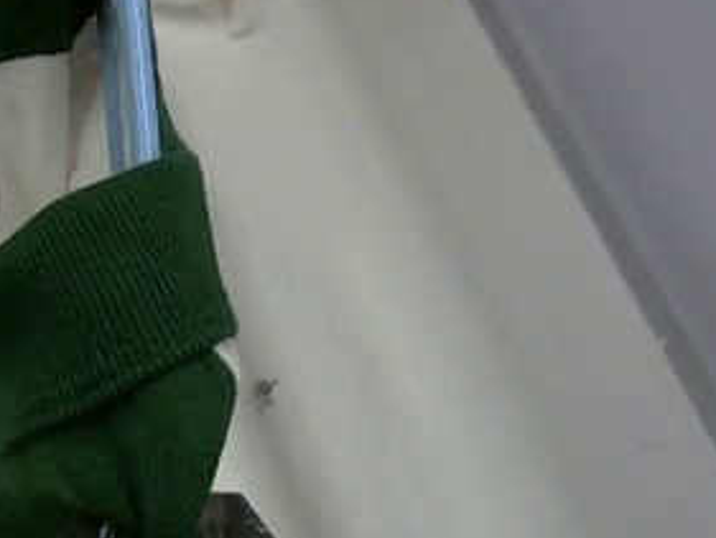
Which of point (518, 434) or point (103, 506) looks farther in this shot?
point (518, 434)

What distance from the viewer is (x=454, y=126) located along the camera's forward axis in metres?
0.693

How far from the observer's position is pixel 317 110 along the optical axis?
0.658 metres

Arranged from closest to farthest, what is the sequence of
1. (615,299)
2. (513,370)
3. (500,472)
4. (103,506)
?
(103,506) → (500,472) → (513,370) → (615,299)

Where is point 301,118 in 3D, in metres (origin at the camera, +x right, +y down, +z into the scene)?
(-0.037, -0.094, 0.650)

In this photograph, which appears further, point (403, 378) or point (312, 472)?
point (403, 378)

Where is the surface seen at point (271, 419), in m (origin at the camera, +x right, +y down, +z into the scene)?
(-0.046, 0.080, 0.530)

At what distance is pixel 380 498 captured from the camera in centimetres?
52.9

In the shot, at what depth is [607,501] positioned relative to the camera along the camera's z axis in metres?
0.580

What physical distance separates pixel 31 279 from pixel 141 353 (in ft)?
0.056

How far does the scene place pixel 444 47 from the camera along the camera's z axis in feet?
2.395

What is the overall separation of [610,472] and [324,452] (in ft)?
0.556

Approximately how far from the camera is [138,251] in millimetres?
121

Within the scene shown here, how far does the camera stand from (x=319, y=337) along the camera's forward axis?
0.569 metres

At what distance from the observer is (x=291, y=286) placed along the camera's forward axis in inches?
22.82

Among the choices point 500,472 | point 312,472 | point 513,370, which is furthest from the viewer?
point 513,370

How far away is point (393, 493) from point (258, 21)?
326 millimetres

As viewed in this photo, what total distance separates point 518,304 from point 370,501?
16.9 centimetres

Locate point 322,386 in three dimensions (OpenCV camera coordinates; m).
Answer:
(-0.020, 0.064, 0.552)

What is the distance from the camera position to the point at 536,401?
59.8 cm

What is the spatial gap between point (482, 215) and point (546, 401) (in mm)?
128

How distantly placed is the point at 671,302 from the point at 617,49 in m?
0.166

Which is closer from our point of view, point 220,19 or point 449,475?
point 449,475
